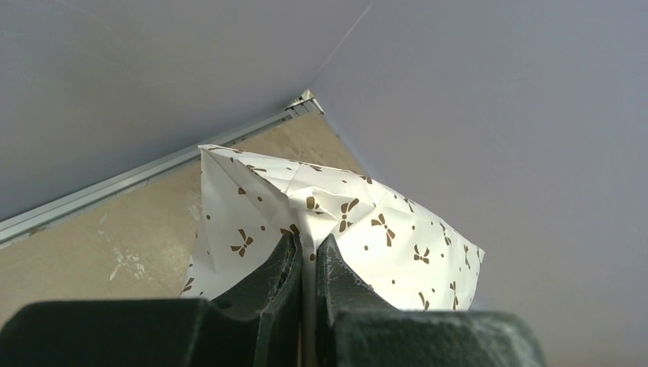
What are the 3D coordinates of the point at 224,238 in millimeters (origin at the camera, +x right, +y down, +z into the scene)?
(-56, 27, 176)

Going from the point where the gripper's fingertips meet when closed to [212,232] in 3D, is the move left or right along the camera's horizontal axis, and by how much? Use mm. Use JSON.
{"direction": "left", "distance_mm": 57}

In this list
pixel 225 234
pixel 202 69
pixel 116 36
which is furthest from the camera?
pixel 202 69

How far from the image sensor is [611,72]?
38.8cm

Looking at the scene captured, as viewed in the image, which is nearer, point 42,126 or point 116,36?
point 116,36

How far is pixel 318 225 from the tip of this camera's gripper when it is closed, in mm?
9

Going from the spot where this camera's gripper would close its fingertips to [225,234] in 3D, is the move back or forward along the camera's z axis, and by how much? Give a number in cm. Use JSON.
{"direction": "forward", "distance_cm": 2.7}

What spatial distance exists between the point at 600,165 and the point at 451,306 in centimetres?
37.9

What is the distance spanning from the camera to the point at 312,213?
0.145 m

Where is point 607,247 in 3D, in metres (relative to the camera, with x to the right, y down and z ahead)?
(0.401, 0.087, 0.469)

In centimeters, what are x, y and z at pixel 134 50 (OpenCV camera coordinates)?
(-17.4, -12.1, 29.0)

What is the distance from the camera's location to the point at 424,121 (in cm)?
56.0

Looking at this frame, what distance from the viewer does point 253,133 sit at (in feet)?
1.897

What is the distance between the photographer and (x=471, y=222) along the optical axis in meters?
0.581

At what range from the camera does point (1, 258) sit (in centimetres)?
31.1

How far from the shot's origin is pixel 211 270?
0.182 meters

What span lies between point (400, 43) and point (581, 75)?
251 mm

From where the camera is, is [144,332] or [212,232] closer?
[144,332]

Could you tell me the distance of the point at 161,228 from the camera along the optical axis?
0.400m

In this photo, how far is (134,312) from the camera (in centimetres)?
3.4

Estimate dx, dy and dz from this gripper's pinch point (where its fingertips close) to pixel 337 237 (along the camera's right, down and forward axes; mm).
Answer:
(11, 0, 8)

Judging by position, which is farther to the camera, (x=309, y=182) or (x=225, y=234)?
(x=225, y=234)

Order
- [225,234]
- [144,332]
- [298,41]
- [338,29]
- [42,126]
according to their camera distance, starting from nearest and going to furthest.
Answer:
[144,332] < [225,234] < [42,126] < [298,41] < [338,29]

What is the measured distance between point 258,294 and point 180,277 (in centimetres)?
35.5

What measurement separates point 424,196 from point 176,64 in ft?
1.511

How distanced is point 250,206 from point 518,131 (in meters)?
0.454

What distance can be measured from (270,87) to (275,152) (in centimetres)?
11.0
